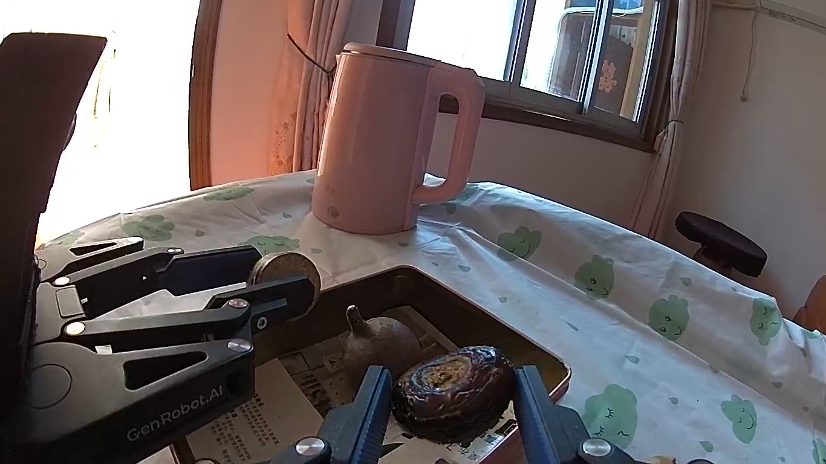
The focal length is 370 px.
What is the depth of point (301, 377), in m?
0.215
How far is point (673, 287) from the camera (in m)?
0.339
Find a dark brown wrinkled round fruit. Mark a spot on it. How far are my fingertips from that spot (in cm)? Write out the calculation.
Where the fingertips would meet: pixel (452, 382), depth ~ 12.9 cm
Dark brown wrinkled round fruit: pixel (450, 399), depth ~ 10.5 cm
Ahead = object depth - fingertip depth = 10.5 - 12.9 = -2.4 cm
Right of the fingertips ~ -0.1 cm
Down from the fingertips ~ -0.1 cm
Straight-line distance = sqrt(ahead**2 + right**2 + down**2) = sqrt((-2.4)**2 + (-0.1)**2 + (-0.1)**2) = 2.4 cm
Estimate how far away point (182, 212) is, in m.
0.340
